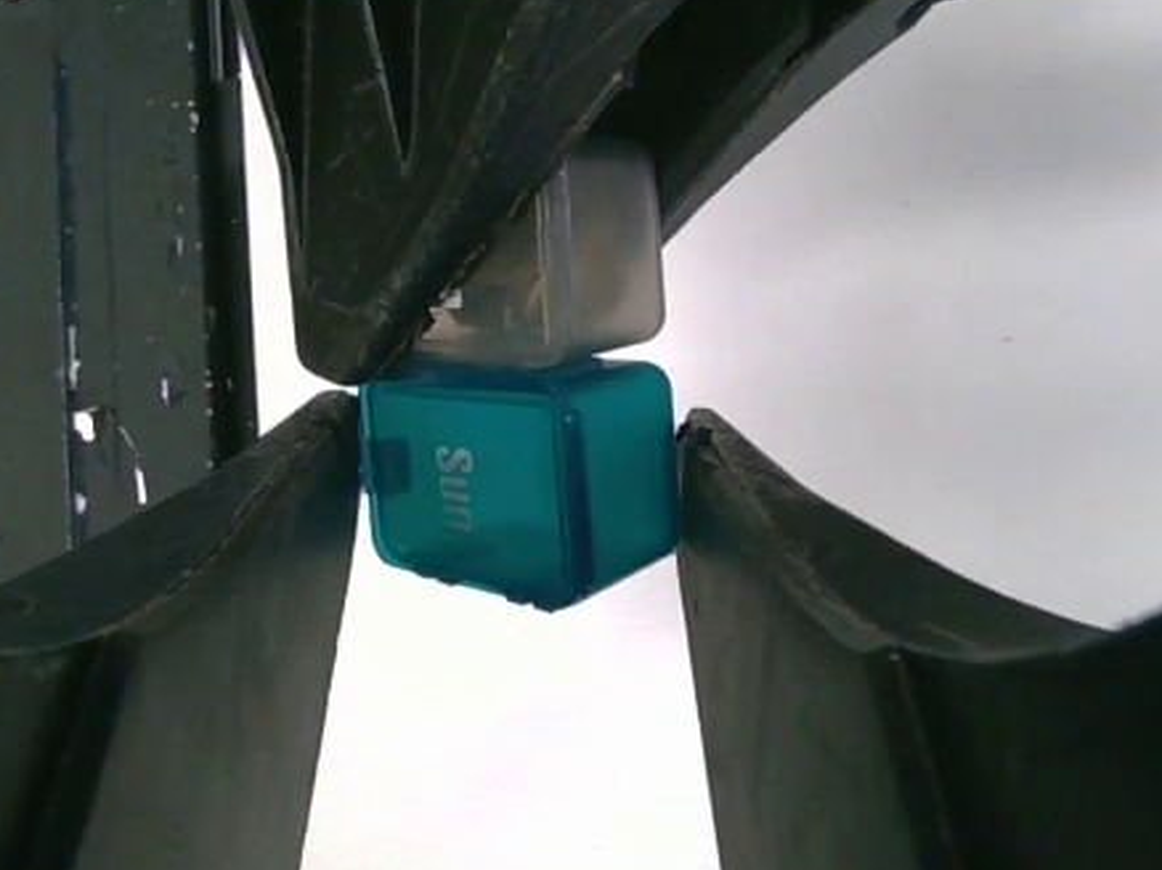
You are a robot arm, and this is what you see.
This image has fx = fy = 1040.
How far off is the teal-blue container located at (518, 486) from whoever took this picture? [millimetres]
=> 123 millimetres
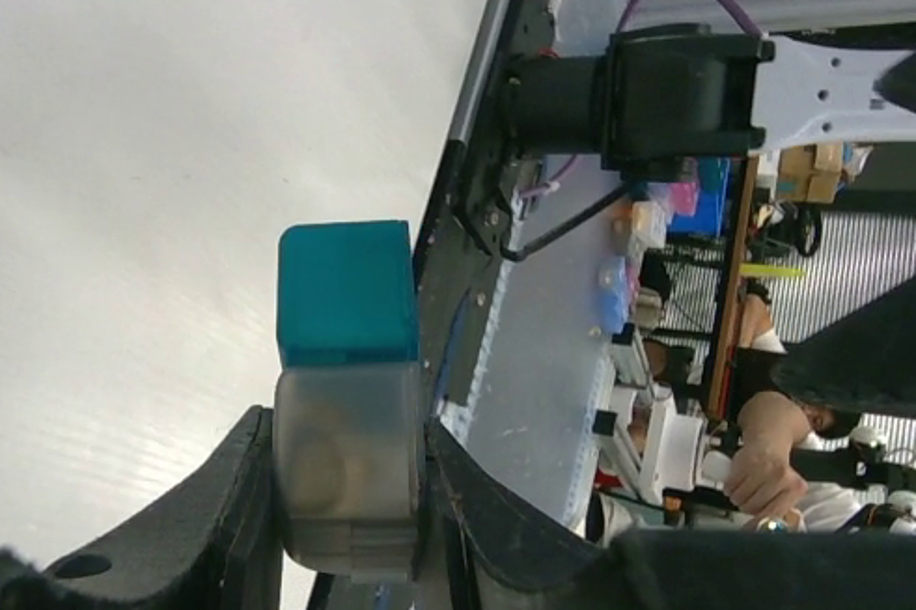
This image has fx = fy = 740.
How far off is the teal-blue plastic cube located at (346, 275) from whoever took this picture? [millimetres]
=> 124 millimetres
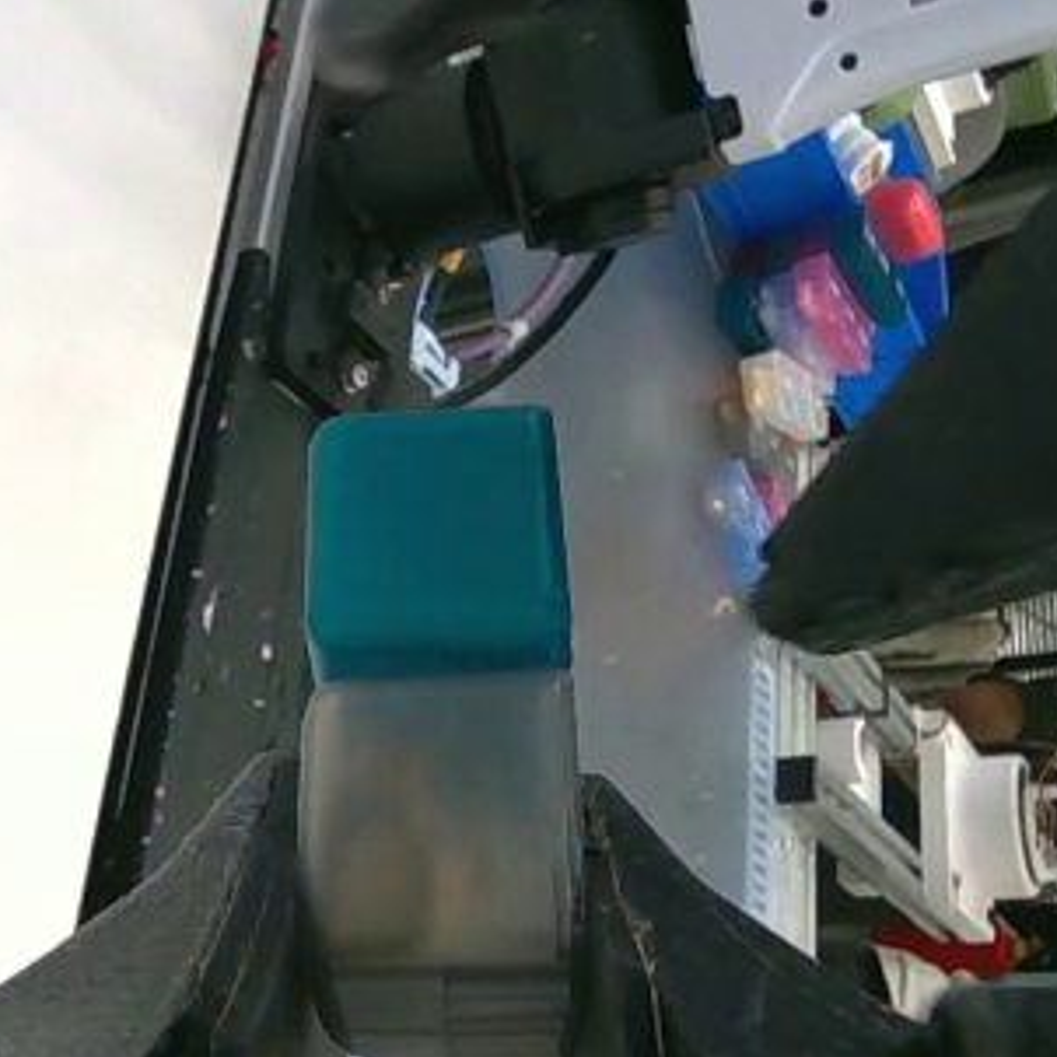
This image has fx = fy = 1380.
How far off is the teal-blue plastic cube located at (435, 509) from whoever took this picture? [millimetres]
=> 122 millimetres
